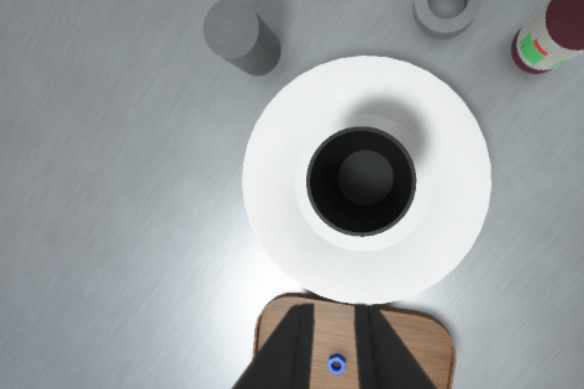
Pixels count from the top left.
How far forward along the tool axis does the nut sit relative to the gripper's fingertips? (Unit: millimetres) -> 237 mm
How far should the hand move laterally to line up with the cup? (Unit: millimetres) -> 24 mm right
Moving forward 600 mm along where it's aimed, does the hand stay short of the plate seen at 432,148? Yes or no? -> No
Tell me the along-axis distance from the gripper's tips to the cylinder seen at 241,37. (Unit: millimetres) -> 252 mm
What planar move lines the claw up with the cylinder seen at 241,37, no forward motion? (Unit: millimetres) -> 71 mm left, 73 mm up
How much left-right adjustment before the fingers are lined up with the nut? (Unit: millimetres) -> 2 mm right
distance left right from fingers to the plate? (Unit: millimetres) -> 86 mm right
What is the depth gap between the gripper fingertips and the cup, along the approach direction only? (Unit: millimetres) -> 270 mm
